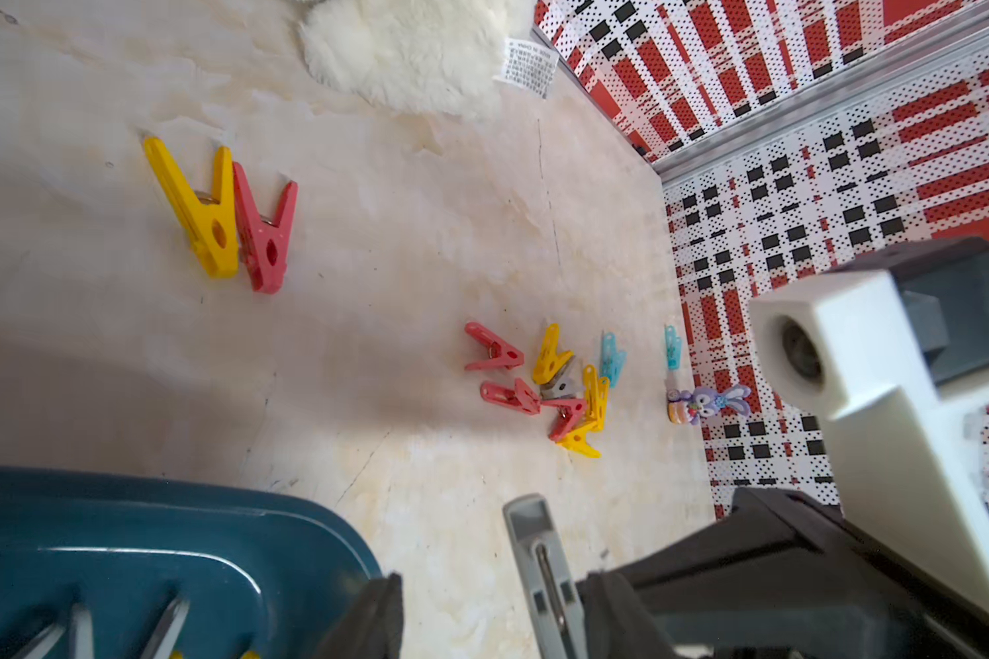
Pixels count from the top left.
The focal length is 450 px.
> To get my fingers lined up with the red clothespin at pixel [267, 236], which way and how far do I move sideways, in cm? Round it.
left 10 cm
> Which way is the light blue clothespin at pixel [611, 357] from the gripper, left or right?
right
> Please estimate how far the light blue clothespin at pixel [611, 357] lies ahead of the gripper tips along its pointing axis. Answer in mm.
339 mm
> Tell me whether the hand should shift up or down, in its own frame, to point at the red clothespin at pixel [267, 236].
up
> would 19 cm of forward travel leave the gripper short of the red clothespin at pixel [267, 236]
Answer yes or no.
no
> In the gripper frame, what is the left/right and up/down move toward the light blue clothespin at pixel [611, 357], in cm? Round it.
right 12 cm and down 13 cm
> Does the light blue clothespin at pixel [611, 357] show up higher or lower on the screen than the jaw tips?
higher
